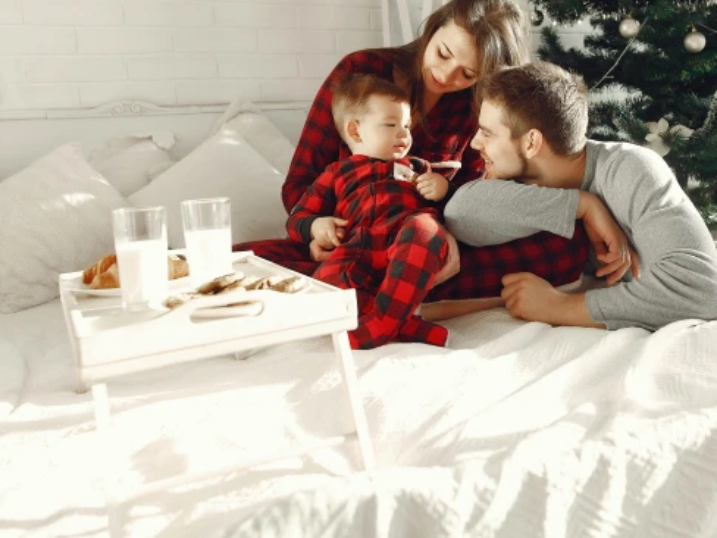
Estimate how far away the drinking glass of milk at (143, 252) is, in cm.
122.2
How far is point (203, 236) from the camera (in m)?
1.336
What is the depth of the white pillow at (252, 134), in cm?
290.2
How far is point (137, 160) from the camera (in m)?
2.750
